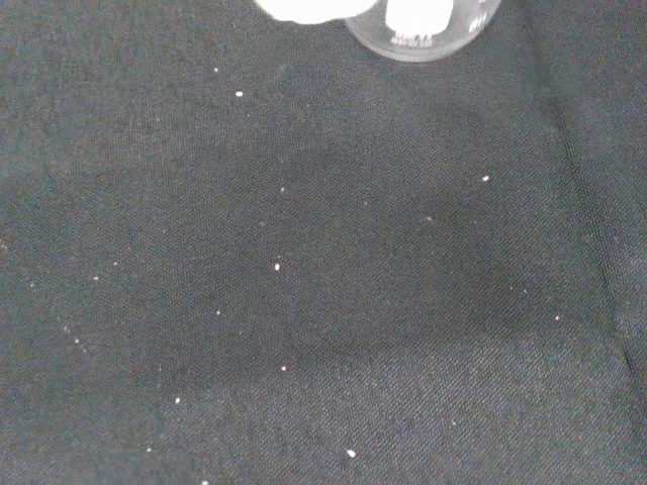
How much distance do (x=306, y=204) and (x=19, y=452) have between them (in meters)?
0.092

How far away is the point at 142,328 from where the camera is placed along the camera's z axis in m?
0.156

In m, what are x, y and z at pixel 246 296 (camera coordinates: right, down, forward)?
(-0.021, 0.014, 0.159)

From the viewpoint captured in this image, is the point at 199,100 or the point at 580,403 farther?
the point at 199,100

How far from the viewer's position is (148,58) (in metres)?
0.178

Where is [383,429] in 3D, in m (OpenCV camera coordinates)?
(0.014, 0.045, 0.150)

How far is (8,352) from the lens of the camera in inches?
6.07

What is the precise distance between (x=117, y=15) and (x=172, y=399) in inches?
4.38

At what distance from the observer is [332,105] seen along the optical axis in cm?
17.4

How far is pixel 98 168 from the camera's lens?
16.8 cm

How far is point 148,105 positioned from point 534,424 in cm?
13.2

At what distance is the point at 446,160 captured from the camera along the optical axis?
0.558 feet

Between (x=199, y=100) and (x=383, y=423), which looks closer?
(x=383, y=423)

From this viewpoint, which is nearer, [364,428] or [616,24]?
[364,428]

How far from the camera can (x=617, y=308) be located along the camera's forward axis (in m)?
0.159

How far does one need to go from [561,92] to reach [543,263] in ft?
0.167

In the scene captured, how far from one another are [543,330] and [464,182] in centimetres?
4.4

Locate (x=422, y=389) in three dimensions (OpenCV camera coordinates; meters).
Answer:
(0.024, 0.036, 0.153)

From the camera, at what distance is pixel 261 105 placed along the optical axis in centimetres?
17.4

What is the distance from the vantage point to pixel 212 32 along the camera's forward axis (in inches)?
7.09

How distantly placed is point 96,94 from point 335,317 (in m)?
0.092
